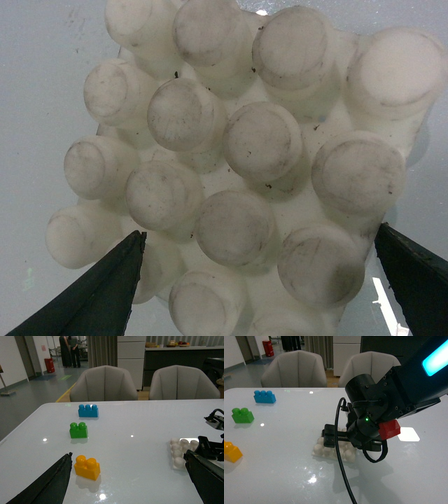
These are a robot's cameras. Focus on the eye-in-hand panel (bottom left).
Quick one: gripper-relative move to the yellow block at pixel column 87, row 467, all three components? No need to be exact.
Left by 7 centimeters / down by 22 centimeters / forward by 18 centimeters
